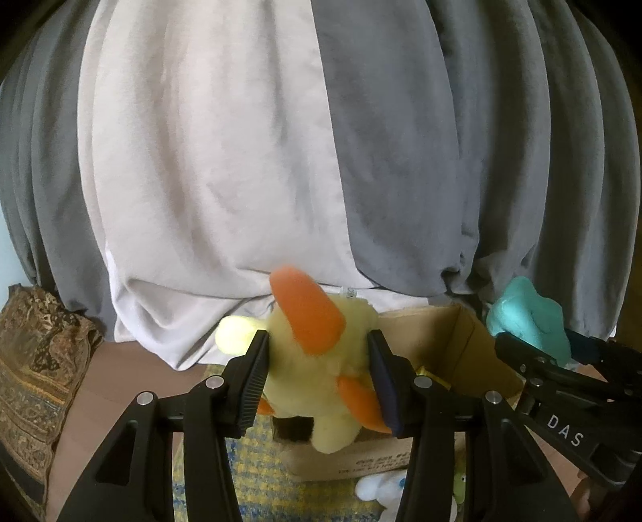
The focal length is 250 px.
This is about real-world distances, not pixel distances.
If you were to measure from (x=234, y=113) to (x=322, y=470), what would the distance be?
1.346 feet

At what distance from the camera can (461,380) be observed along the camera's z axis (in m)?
0.271

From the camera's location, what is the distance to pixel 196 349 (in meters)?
0.380

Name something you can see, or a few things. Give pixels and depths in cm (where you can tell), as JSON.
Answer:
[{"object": "star", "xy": [526, 317], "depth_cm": 11.7}, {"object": "yellow plush duck", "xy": [321, 361], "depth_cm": 9.5}, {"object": "patterned cloth", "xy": [32, 361]}, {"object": "open cardboard box", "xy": [454, 341], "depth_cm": 29.5}]

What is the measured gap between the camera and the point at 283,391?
0.103 metres

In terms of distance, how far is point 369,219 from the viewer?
39.0cm

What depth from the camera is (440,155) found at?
26.5 centimetres

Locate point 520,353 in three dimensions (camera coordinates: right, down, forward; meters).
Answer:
(0.121, 0.048, 0.105)

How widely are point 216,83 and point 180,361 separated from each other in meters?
0.433

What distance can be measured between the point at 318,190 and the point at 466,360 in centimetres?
32.9

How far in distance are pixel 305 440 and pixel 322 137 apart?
37.8 centimetres

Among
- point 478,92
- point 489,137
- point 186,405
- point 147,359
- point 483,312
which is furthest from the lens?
point 483,312

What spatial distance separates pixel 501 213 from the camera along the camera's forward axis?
0.298 metres

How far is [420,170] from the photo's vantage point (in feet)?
0.953

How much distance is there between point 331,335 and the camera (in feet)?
0.320

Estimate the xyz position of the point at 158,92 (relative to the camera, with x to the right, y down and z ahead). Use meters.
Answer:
(-0.206, -0.232, 0.202)

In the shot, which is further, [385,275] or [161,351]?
[385,275]

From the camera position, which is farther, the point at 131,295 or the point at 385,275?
the point at 385,275
